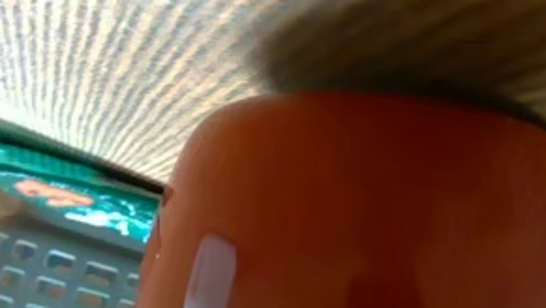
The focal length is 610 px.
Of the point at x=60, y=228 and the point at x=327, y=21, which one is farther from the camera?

The point at x=60, y=228.

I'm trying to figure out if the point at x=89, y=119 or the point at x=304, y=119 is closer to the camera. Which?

The point at x=304, y=119.

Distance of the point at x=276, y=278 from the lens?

5.9 centimetres.

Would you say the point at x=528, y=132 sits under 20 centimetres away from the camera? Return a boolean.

True

